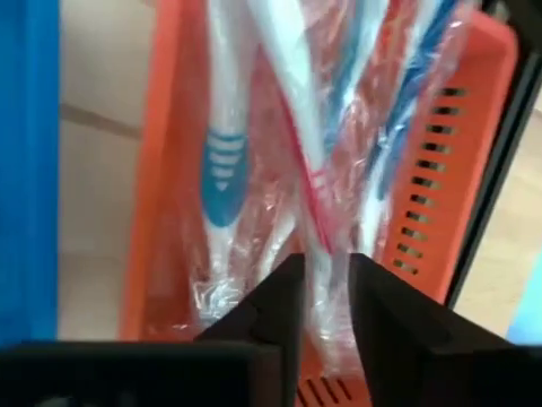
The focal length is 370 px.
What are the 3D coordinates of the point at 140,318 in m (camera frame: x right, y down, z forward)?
(-0.032, 0.029, 0.094)

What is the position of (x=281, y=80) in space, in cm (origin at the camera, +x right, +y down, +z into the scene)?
(0.3, -3.3, 9.8)

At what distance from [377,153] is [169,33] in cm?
6.9

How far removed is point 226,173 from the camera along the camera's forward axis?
114 millimetres

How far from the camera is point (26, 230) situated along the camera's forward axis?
121 millimetres

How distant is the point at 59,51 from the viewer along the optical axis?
11.5 cm

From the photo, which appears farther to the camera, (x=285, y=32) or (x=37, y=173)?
(x=37, y=173)

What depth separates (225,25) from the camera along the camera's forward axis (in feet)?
0.319

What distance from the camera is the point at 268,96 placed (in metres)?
0.106

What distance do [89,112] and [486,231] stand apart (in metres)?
0.224

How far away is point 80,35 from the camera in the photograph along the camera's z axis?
116 millimetres

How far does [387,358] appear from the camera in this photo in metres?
0.072

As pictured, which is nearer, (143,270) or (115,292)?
(143,270)

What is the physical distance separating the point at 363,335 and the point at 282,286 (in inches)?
0.99

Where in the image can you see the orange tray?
(445, 159)

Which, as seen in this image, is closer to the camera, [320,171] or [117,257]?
[320,171]

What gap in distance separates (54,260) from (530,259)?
0.951 ft

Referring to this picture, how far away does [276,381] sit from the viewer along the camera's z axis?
0.051 meters
